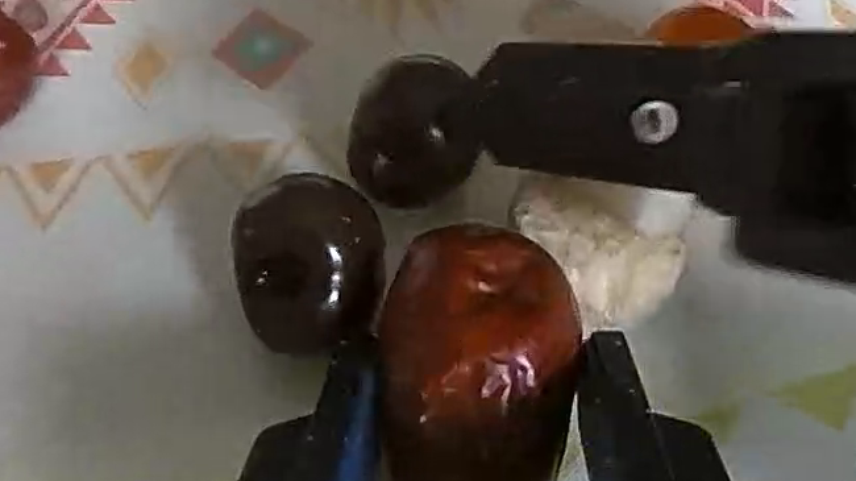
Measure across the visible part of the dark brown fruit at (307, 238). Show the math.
Real size: about 2.8 cm
Endpoints: (307, 174), (307, 353)
Size in pixels = 353 - 174 = 179 px
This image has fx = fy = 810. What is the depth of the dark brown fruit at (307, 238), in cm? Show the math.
Distance from the camera = focal length * real size / size in pixels = 810 * 2.8 / 179 = 12.7 cm
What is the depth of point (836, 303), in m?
0.151
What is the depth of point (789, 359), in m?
0.142
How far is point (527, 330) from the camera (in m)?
0.106
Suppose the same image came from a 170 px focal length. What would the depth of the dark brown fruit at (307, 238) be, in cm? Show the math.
Distance from the camera = focal length * real size / size in pixels = 170 * 2.8 / 179 = 2.7 cm
